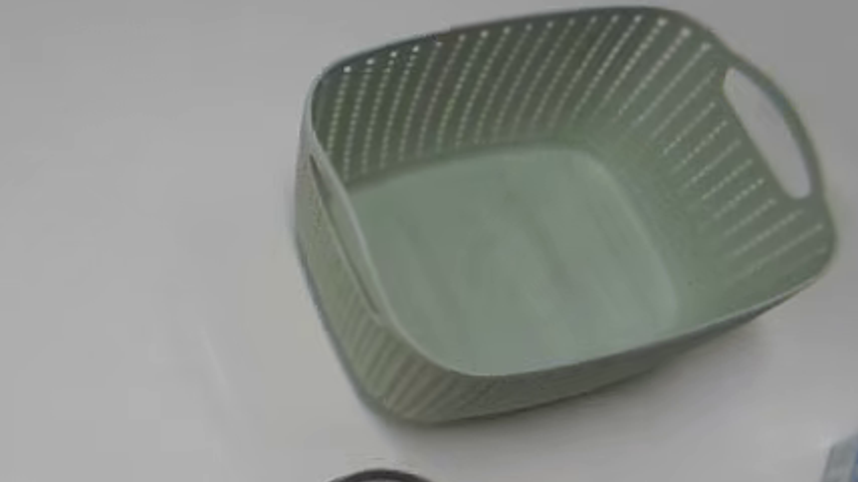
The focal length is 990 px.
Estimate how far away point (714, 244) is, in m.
0.46
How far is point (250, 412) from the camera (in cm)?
41.4
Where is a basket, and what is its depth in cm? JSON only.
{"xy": [543, 203], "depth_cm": 48.9}
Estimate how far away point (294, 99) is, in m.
0.49
